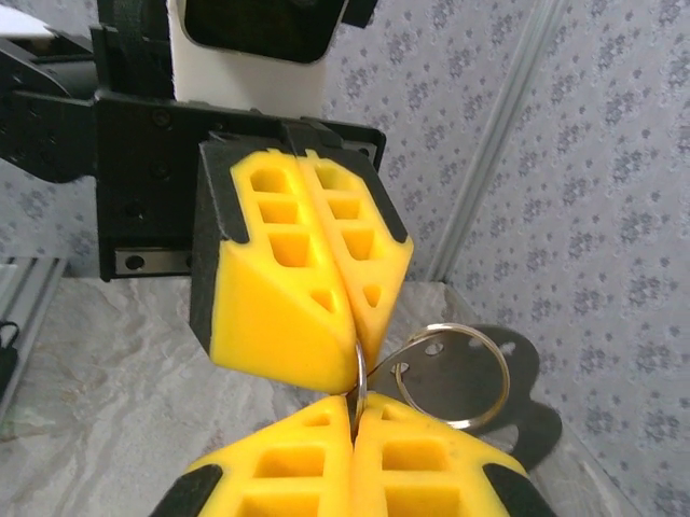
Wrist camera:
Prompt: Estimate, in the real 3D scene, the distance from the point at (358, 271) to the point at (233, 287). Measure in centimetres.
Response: A string stretched from the point at (358, 271) to the point at (233, 287) would measure 2.9 centimetres.

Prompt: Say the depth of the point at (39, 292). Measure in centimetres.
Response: Along the camera's viewing axis, the point at (39, 292) is 61.3 centimetres out.

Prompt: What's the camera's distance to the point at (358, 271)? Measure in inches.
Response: The range from the camera to the point at (358, 271) is 3.9 inches.

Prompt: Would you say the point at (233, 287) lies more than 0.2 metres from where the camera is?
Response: No

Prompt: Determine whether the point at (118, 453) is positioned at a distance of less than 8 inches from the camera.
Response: No

